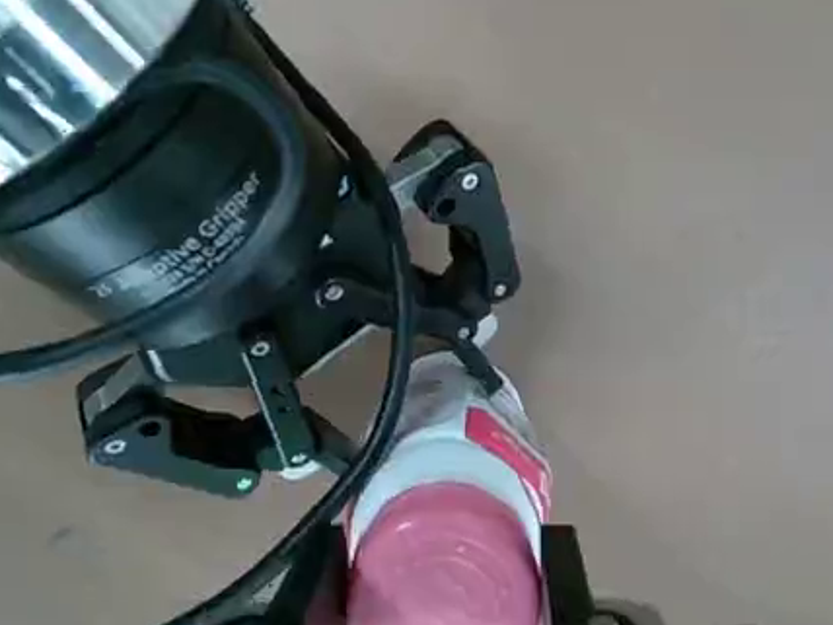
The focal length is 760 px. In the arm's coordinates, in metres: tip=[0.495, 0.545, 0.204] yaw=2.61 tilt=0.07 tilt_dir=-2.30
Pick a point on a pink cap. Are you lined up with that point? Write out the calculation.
Pink cap: pixel (442, 585)
Spot straight below the gripper: (447, 555)
Gap right in the image ≈ -0.001 m
Gap up in the image ≈ -0.002 m
Image right, in the arm's axes = (cos(yaw), sin(yaw)) = (cos(2.61), sin(2.61)) = (-0.862, 0.507)
Image up, in the arm's axes = (-sin(yaw), cos(yaw)) = (-0.507, -0.862)
Move = gap right · image right + gap up · image up = -0.001 · (-0.862, 0.507) + (-0.002) · (-0.507, -0.862) = (0.002, 0.001) m
Target = tip + move = (0.495, 0.545) + (0.002, 0.001) = (0.497, 0.546) m
Distance to move = √(0.002² + 0.001²) = 0.002 m
Lined up (within 0.02 m)? 0.002 < 0.02, so yes
